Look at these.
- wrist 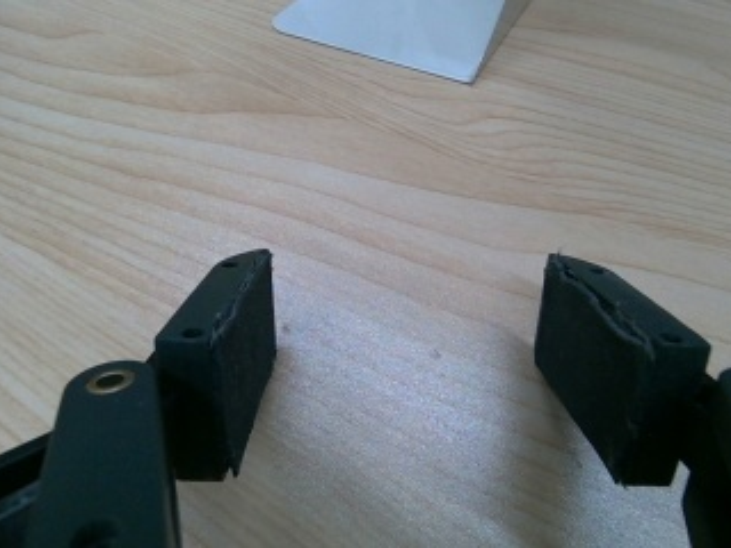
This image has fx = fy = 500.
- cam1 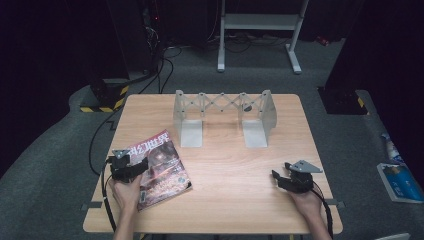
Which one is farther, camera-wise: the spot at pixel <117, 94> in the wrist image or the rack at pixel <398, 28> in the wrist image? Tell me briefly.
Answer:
I'd go with the rack at pixel <398, 28> in the wrist image.
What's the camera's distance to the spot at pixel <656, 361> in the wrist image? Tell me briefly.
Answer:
I'd estimate 6.5 cm.
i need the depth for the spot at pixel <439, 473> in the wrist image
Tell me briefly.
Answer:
The spot at pixel <439, 473> in the wrist image sits about 9.2 cm away.
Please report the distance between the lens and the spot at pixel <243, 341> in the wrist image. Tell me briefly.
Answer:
Roughly 7.4 cm.
